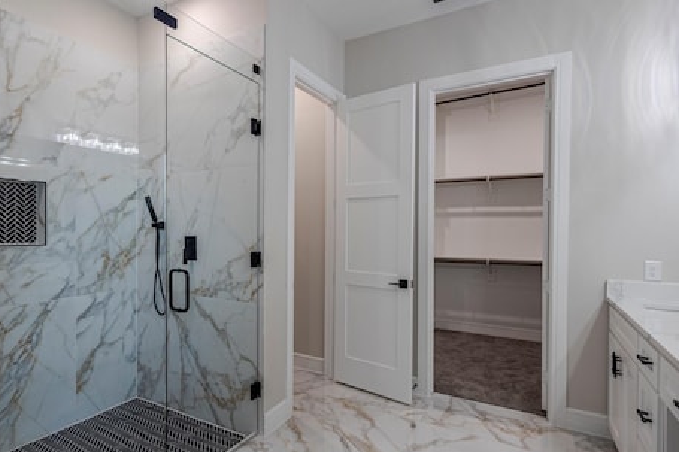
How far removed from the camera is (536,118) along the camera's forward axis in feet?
15.4

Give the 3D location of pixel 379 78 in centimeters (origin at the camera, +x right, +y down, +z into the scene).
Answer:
(30, -115, 325)

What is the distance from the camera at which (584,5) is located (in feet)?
8.73

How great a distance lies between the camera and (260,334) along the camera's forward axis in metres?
2.47

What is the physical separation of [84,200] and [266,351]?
5.24 feet

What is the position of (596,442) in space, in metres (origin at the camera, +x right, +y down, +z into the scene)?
(1.49, 1.27, 2.50)

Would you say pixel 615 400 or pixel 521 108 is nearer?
pixel 615 400

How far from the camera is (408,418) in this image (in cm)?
274

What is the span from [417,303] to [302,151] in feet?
5.34

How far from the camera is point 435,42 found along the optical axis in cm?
305

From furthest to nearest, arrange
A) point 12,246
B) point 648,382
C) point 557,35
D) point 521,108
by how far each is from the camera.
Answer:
point 521,108 > point 557,35 > point 12,246 > point 648,382

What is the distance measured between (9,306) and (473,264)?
177 inches

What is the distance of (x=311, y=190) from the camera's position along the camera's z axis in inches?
139

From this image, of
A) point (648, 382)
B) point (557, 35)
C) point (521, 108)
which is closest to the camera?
point (648, 382)

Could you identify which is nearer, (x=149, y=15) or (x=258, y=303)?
(x=258, y=303)

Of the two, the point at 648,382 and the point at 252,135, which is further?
the point at 252,135

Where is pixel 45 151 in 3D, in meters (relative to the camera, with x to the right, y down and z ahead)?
(-1.85, -0.47, 2.44)

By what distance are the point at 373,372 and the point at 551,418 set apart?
1.16m

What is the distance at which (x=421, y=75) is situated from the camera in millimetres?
3079

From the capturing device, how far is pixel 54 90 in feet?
8.14

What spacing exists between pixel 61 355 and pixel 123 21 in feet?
7.75

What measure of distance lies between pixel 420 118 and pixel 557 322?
164cm

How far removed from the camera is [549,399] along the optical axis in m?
2.68
